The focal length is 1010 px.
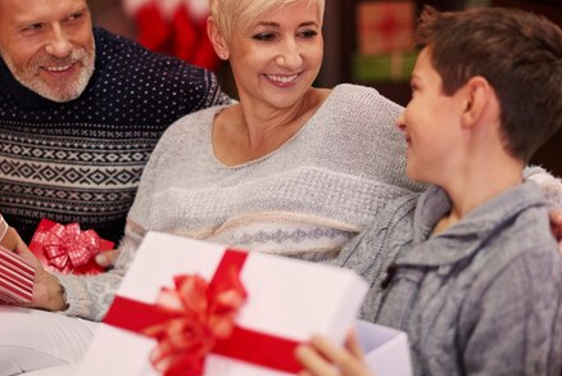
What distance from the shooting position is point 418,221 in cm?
163

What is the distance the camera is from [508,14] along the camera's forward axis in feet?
4.90

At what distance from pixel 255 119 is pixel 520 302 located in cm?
79

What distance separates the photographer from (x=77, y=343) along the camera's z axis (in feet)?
6.30

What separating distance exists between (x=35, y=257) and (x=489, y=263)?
1.01 m

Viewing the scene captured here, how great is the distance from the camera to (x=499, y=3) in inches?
184

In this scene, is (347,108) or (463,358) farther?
(347,108)

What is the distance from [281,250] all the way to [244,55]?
376 millimetres

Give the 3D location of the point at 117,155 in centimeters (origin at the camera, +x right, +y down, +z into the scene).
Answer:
(-37, -7, 229)

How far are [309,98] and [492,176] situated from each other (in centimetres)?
61

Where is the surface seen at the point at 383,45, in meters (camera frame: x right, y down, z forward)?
(0.57, -0.80, 5.66)

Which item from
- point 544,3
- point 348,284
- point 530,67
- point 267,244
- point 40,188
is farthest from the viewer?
point 544,3

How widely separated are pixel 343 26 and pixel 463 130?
13.6 ft

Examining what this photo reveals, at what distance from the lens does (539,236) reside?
1.39 meters

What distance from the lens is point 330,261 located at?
1.82m

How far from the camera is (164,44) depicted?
18.0ft

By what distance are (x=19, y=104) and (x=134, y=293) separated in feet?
3.50

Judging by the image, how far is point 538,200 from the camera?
4.75ft

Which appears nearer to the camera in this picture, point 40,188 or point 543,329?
point 543,329

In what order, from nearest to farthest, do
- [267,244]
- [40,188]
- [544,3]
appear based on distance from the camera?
[267,244] < [40,188] < [544,3]

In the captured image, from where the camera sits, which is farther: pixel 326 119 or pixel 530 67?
pixel 326 119

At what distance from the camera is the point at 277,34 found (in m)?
1.88

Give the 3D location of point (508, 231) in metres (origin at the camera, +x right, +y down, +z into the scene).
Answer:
(0.32, 0.06, 1.43)
